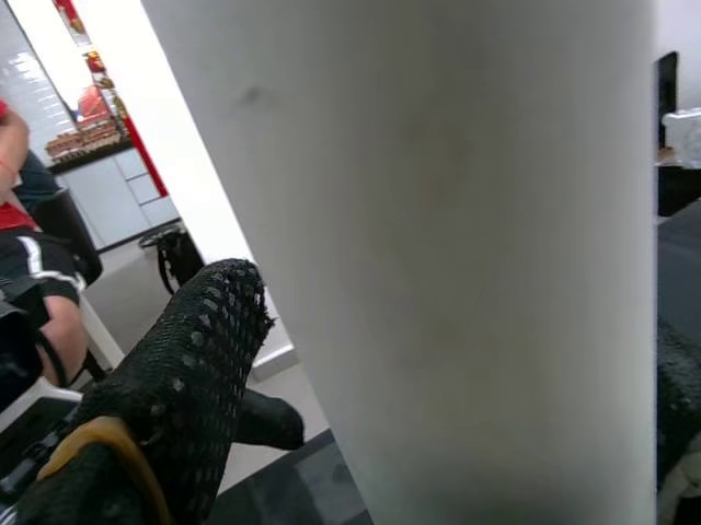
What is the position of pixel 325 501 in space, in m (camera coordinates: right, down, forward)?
(-0.014, 0.131, 0.234)

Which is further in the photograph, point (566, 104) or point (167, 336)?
point (167, 336)

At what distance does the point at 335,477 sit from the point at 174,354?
215 millimetres

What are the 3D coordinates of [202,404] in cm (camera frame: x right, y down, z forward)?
(-2.1, 2.0, 6.1)

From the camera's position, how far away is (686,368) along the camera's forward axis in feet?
0.214

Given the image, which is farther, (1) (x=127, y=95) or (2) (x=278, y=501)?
(1) (x=127, y=95)

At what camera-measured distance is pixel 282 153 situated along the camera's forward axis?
41mm

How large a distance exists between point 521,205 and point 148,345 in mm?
55

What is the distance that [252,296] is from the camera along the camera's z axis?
3.43 inches

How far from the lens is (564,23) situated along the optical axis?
0.034m

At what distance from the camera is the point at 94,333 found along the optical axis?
91.4cm

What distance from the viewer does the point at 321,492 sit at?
9.47 inches

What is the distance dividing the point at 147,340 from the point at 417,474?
4.5 cm

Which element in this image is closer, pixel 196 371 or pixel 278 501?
pixel 196 371

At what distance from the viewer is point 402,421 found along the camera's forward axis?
0.057 metres

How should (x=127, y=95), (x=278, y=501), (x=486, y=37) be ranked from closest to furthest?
1. (x=486, y=37)
2. (x=278, y=501)
3. (x=127, y=95)

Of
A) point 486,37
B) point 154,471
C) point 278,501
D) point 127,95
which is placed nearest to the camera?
point 486,37

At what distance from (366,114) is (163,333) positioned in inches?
1.95

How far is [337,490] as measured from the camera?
0.238 m

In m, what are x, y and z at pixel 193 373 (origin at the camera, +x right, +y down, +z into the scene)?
(-0.023, 0.017, 0.063)

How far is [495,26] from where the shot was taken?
1.31 inches

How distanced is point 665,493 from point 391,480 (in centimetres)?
3.8
